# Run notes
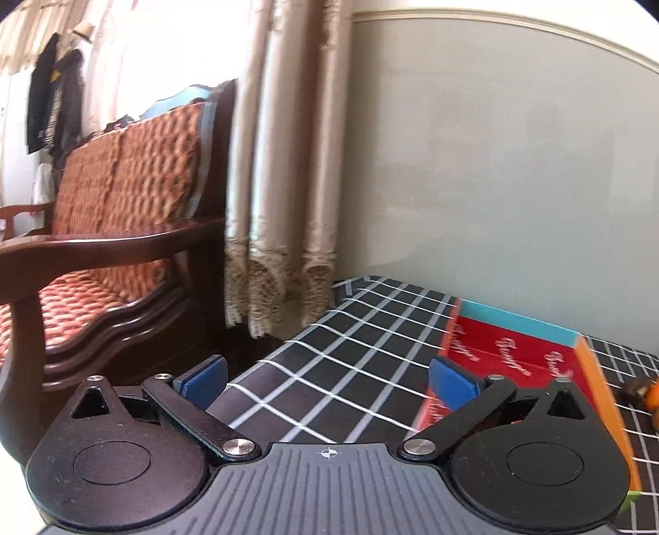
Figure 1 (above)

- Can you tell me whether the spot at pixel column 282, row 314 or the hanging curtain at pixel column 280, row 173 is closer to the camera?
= hanging curtain at pixel column 280, row 173
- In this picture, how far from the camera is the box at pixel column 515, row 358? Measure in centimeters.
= 31.5
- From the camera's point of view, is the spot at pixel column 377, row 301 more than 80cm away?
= No
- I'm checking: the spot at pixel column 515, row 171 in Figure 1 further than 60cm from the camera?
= No
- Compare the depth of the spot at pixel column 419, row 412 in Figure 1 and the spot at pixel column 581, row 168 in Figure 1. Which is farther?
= spot at pixel column 581, row 168 in Figure 1
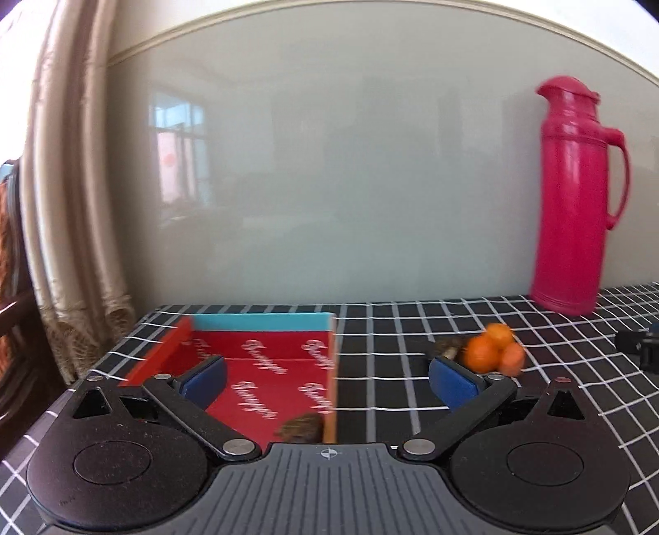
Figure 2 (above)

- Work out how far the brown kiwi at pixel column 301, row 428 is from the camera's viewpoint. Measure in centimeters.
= 19.6
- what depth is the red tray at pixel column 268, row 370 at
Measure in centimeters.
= 32.0
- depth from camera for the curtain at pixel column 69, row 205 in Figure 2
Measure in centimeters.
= 39.9
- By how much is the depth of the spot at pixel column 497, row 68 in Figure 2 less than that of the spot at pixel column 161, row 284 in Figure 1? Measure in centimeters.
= 21.1
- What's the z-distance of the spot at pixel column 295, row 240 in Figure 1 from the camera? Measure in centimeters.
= 56.9
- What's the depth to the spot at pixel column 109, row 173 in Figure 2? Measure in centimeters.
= 48.6
